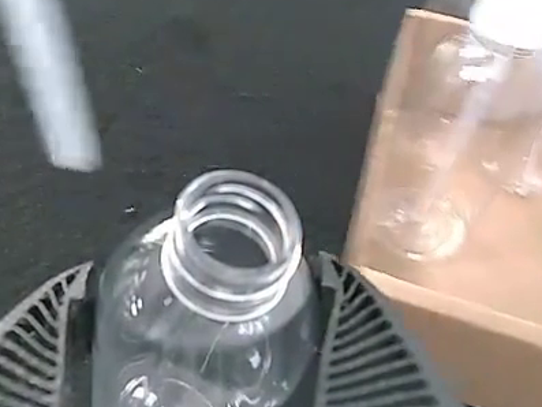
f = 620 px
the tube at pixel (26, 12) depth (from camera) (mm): 309
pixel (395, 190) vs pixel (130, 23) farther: pixel (130, 23)
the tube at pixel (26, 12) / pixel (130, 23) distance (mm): 55
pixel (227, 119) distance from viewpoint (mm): 281
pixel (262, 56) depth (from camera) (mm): 307
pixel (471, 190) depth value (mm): 278
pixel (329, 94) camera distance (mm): 297
